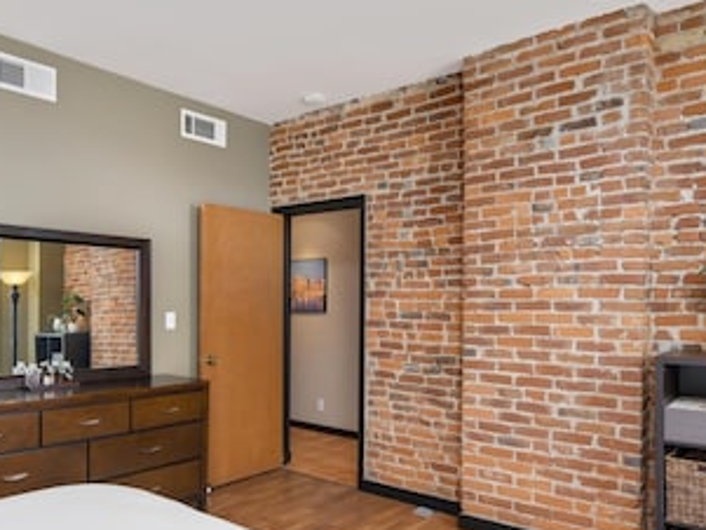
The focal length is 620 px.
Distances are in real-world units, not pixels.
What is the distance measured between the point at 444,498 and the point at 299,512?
94 centimetres

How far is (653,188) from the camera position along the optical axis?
3.22 m

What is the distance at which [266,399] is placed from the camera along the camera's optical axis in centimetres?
474

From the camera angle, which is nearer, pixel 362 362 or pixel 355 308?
pixel 362 362

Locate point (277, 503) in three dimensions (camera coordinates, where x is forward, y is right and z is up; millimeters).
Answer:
(3967, -504, -1587)

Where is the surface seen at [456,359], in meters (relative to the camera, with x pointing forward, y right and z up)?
(4.00, 0.66, -0.63)

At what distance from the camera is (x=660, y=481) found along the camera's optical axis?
2728 mm

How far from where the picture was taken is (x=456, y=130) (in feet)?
13.4

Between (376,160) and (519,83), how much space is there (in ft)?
3.98

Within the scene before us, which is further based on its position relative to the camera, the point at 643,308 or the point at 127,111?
the point at 127,111

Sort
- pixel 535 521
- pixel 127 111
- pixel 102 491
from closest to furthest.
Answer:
1. pixel 102 491
2. pixel 535 521
3. pixel 127 111

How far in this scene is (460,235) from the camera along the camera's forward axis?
4.03 metres

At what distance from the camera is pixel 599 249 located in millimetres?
3221

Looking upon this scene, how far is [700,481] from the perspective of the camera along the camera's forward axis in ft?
8.74

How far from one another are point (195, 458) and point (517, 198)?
2456 millimetres

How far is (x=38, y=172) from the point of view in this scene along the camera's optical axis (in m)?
3.55

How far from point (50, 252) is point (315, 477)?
2496 mm

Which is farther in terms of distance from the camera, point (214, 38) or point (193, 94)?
point (193, 94)

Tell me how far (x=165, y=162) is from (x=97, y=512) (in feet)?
9.91

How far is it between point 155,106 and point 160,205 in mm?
664

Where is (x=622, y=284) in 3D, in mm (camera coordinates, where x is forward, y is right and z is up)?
(3141, 1330, -113)

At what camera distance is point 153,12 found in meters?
3.20

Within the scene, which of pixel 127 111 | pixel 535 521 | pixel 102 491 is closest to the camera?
pixel 102 491
